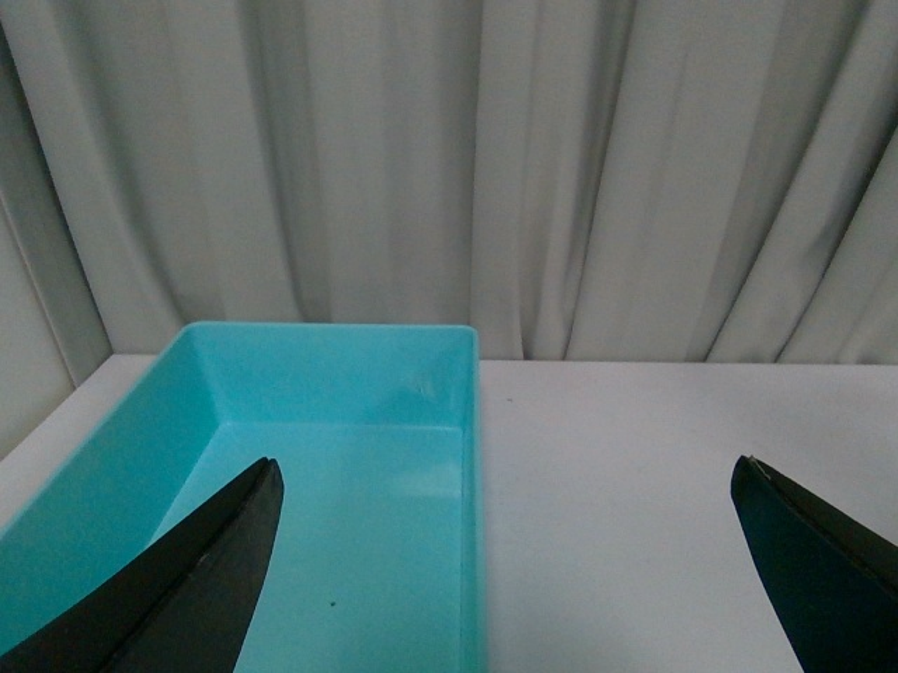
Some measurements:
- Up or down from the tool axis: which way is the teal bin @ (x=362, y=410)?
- down
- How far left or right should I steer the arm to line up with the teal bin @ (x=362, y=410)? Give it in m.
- 0.085 m to the left
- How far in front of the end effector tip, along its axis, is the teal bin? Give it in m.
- roughly 0.326 m
